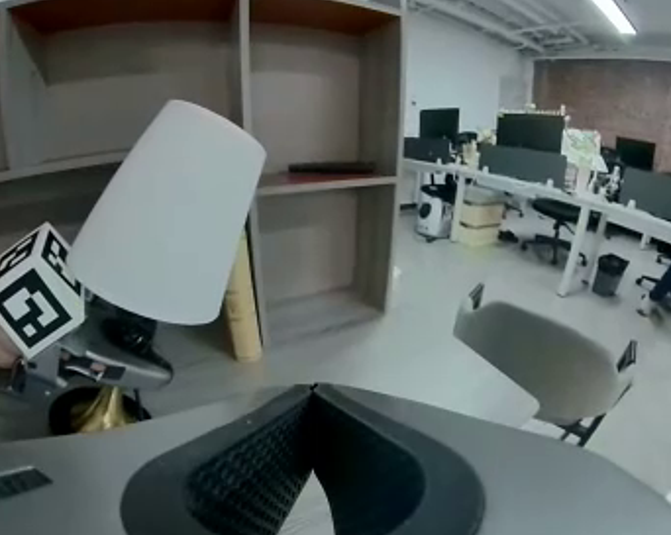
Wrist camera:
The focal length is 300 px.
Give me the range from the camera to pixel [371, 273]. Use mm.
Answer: Roughly 648 mm
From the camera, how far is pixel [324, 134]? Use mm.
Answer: Roughly 545 mm
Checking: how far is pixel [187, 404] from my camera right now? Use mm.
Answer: Roughly 398 mm
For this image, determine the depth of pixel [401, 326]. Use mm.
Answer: Roughly 595 mm
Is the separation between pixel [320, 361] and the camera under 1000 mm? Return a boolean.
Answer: True
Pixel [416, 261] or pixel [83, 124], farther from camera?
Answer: Pixel [416, 261]
